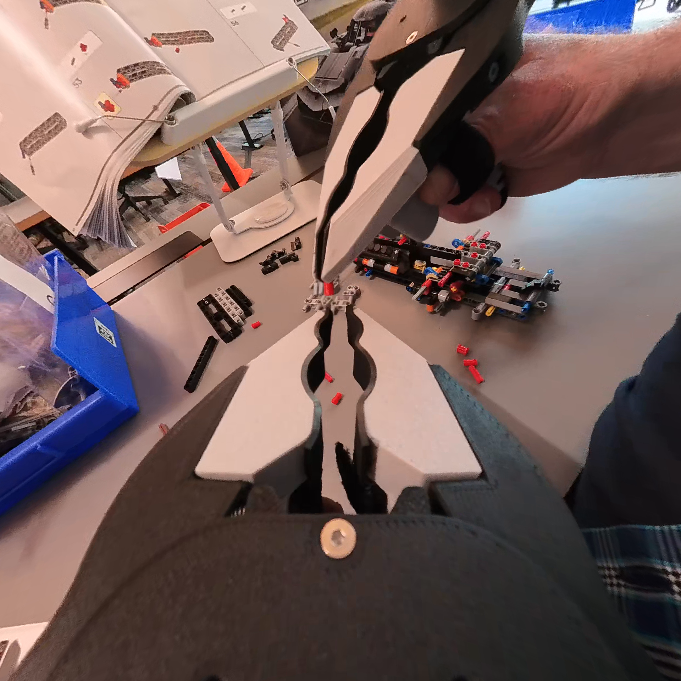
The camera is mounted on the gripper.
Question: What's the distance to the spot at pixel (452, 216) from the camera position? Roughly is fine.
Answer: approximately 18 centimeters

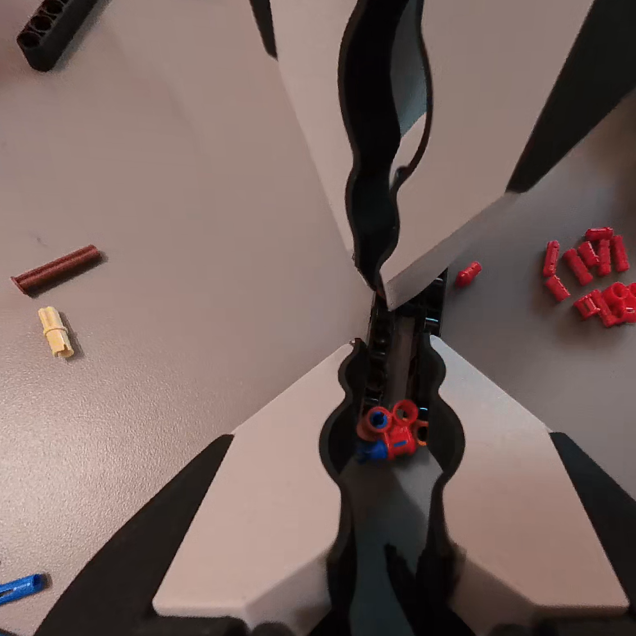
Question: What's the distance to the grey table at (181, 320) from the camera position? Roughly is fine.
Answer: approximately 16 centimeters

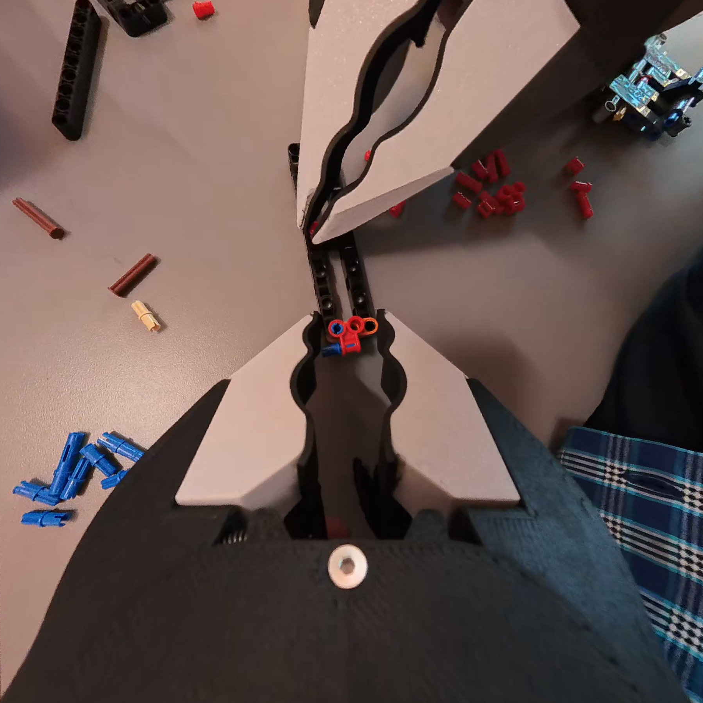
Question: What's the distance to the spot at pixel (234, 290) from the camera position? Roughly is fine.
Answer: approximately 15 centimeters

